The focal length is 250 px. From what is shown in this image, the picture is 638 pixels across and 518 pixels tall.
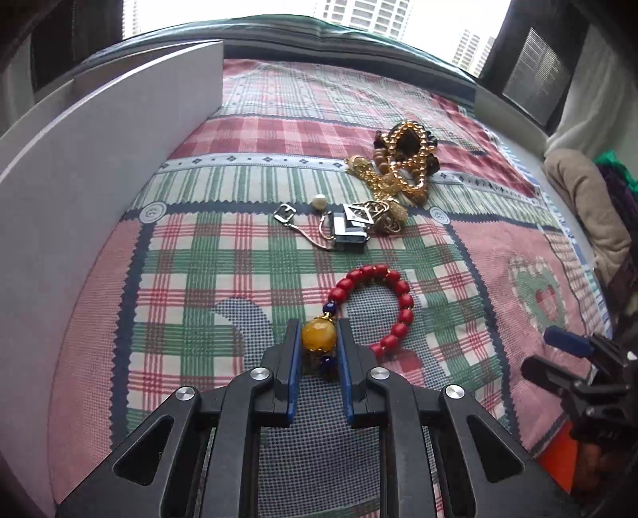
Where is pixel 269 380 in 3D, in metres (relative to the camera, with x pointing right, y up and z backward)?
(-0.015, -0.038, -0.073)

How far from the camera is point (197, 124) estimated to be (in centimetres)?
22.3

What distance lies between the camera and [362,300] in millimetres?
144

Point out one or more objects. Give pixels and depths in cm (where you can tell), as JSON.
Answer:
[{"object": "pearl", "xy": [319, 202], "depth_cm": 17.5}, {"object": "large yellow bead", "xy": [318, 338], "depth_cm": 10.7}, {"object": "square pendant", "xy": [347, 229], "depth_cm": 16.1}, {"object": "tall white board", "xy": [80, 191]}, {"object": "red bead bracelet", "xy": [393, 307]}, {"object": "patchwork quilt", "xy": [199, 279], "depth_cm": 13.1}]

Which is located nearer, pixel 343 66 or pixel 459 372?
pixel 459 372

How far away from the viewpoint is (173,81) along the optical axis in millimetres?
144

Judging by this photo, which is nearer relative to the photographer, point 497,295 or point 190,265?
point 190,265

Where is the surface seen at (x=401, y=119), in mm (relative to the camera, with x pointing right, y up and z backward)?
(132, 226, -320)

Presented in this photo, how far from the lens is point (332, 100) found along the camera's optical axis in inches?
12.92

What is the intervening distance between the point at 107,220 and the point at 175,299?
87 mm

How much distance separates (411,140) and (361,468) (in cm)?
27.7

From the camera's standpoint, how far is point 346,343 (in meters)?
0.095

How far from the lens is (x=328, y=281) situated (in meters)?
0.148

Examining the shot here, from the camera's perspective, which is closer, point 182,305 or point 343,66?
point 182,305

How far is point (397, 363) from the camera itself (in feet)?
0.412

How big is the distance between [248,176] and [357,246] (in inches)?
4.09

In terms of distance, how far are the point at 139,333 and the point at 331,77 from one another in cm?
53.6

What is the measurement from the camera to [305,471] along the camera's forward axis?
83 mm
